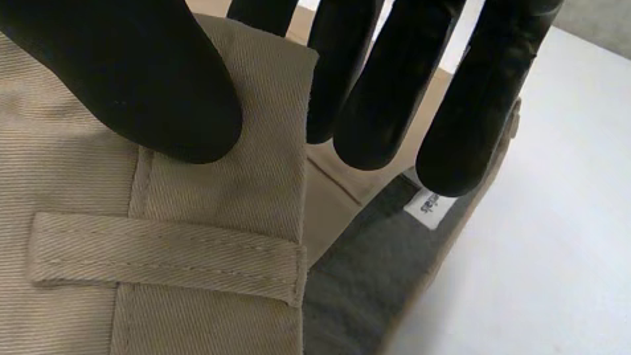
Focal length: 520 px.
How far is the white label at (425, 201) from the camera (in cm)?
24.5
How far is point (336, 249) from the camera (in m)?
0.216
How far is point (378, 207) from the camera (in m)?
0.241
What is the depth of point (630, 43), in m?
0.581
